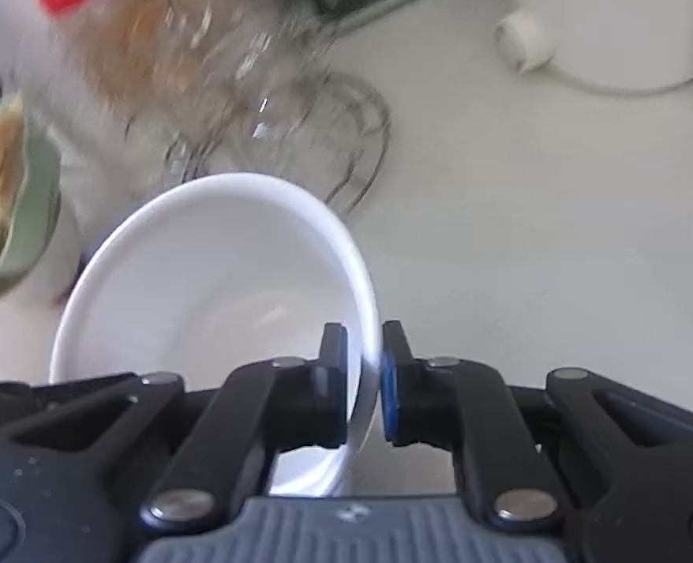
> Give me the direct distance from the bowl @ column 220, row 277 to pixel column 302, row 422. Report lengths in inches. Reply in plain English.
Straight line: 3.7 in.
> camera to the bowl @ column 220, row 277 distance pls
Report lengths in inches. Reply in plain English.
7.2 in from the camera.
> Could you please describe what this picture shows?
A black gripper is at the rim of a white bowl on a pale surface, with a blurry wire rack and clear items behind it, part of a green container at the left and a white object at the top right.
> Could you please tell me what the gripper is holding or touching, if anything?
The gripper's jaws are around the rim of a white bowl.
